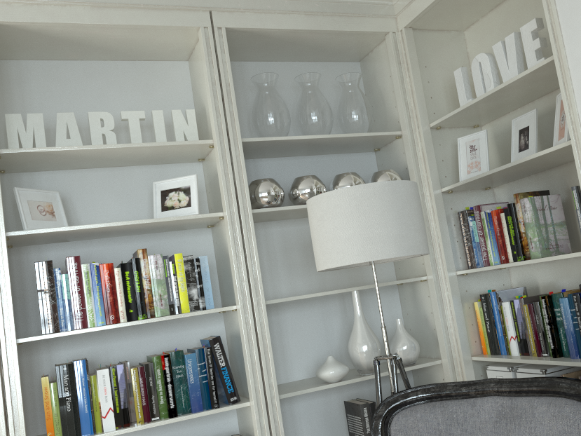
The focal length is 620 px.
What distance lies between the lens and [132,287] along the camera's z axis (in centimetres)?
257

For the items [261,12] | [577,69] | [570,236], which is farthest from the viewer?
[261,12]

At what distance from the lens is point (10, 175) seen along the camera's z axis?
9.03 ft

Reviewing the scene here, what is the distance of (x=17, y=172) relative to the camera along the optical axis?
2752mm

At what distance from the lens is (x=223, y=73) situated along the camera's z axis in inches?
109

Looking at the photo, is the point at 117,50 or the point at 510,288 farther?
the point at 510,288

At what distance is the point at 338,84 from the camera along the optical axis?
3.28 m

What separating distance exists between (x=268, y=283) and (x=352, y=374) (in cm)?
60

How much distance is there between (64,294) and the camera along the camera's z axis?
2.47 m

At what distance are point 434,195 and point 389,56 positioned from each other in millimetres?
757

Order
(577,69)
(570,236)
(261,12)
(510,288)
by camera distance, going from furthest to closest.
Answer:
(510,288)
(261,12)
(570,236)
(577,69)

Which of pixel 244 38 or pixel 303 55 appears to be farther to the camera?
pixel 303 55

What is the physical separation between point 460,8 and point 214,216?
1545mm

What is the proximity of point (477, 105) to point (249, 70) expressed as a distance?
1178 millimetres

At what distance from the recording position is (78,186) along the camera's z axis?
2.84m

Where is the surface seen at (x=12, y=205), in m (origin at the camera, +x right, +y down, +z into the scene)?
(-1.21, -0.05, 2.73)

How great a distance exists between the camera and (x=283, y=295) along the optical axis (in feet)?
10.2

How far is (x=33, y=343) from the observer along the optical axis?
105 inches

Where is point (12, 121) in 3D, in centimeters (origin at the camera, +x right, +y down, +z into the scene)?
(-114, -40, 259)

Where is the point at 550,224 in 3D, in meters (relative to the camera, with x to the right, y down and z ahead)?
(1.10, 0.03, 2.61)

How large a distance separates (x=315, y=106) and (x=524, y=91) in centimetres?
98

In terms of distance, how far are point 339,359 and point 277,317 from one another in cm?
39

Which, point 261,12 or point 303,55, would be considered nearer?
point 261,12
